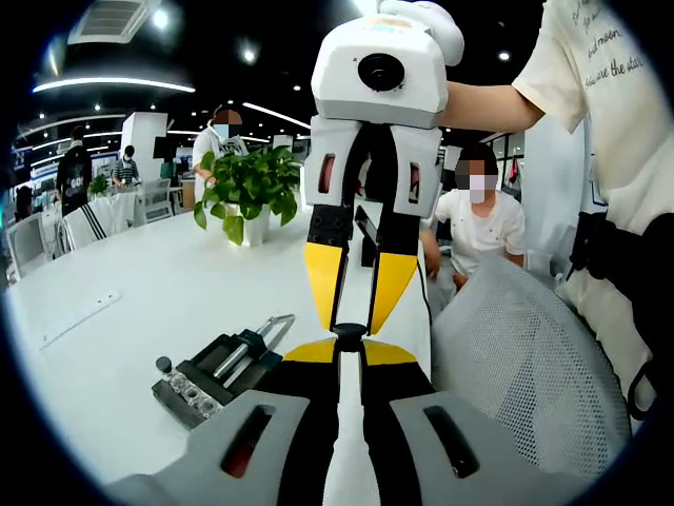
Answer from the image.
From where the picture was taken, the spot at <239, 101> is about 386.4 centimetres away.
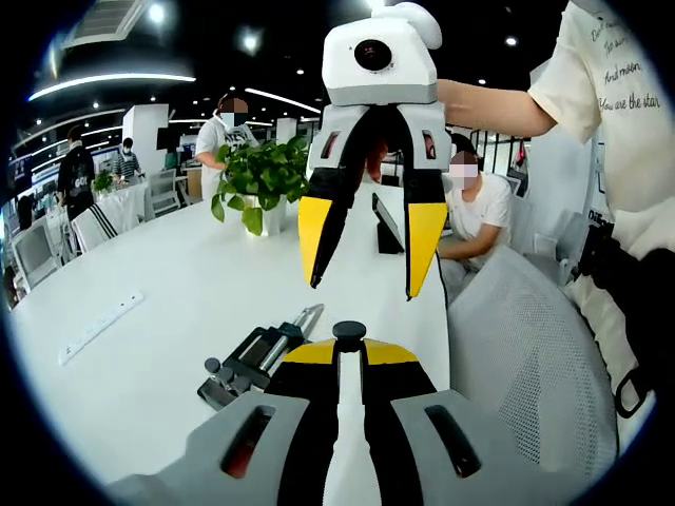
From where the picture was taken, the spot at <289, 215> is about 85.9 centimetres away.
